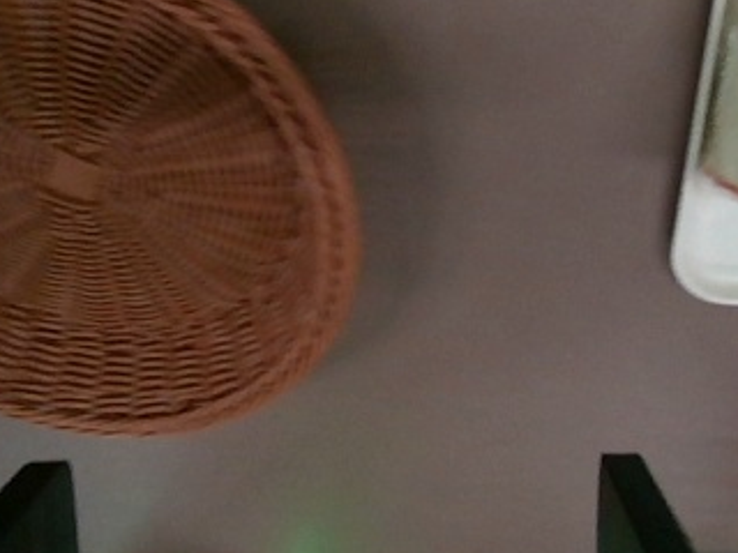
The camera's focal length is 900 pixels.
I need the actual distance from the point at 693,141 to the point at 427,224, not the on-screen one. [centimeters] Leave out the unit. 14.1
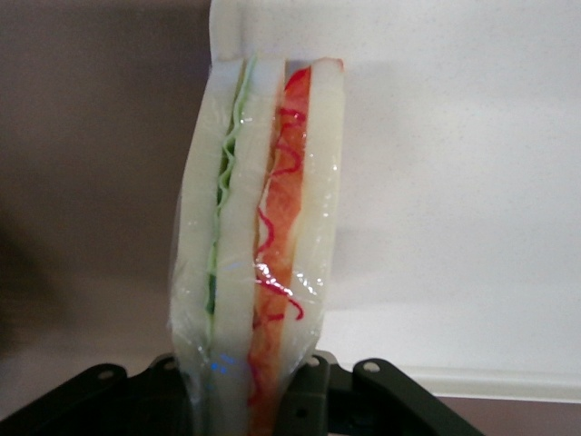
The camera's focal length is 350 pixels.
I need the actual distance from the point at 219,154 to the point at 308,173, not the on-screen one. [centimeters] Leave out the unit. 3.0
